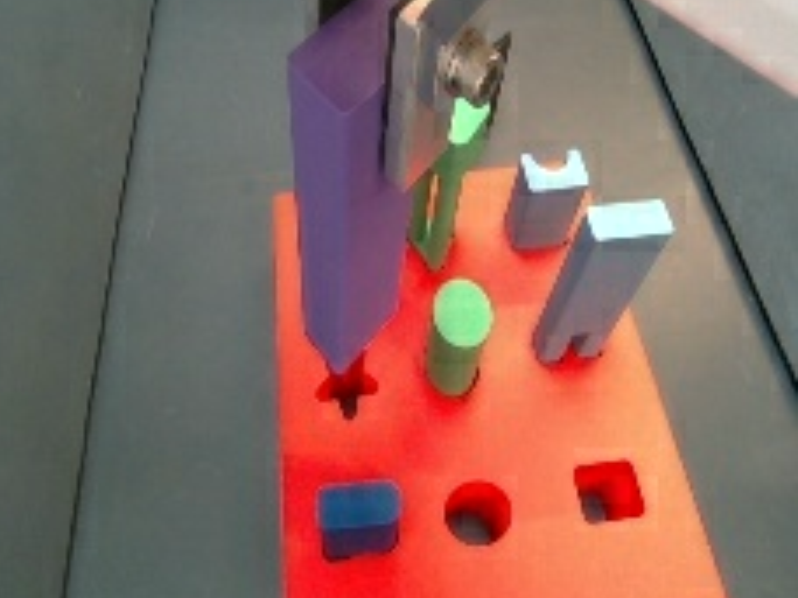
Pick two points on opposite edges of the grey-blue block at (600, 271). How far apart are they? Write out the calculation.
Physical span: about 10.0 cm
Opposite edges: (545, 362), (641, 204)
Span in pixels = sqrt((641 - 545)^2 + (362 - 204)^2) = 185 px
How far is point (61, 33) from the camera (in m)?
0.46
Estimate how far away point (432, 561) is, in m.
0.29
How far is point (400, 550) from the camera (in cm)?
29.4
